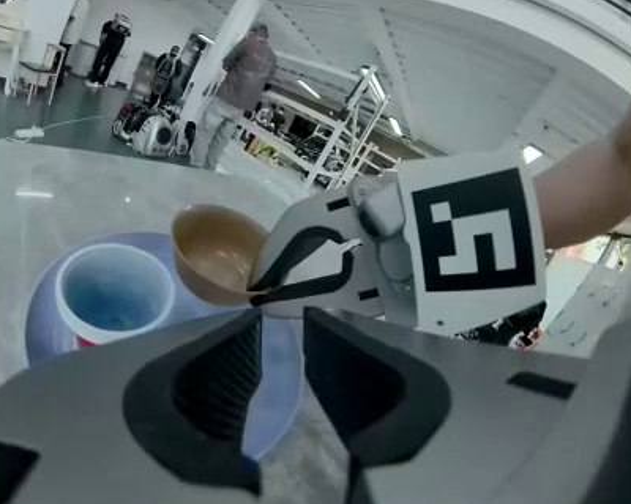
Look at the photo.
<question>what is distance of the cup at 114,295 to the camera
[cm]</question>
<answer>roughly 15.7 centimetres</answer>
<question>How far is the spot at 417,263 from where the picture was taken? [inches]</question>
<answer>roughly 4.9 inches</answer>
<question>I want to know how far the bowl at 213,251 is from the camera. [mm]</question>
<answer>roughly 236 millimetres</answer>
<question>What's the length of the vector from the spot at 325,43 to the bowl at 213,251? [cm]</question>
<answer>roughly 457.0 centimetres</answer>
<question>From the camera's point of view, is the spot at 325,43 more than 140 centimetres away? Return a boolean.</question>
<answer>true</answer>
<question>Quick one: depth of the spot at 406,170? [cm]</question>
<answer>roughly 11.9 centimetres</answer>
